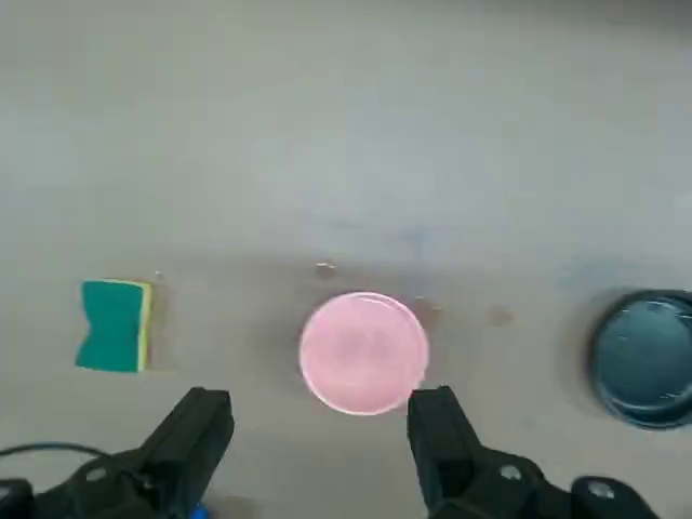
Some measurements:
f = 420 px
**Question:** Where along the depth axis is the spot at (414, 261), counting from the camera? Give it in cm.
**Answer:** 48.8 centimeters.

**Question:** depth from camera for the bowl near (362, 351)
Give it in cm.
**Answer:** 47.7 centimeters.

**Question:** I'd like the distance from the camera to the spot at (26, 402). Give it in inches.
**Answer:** 19.9 inches.

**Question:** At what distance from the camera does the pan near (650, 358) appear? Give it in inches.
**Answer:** 19.6 inches.

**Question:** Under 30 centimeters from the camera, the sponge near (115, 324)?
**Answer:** No.

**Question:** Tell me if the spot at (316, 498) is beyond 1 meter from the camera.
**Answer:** No.

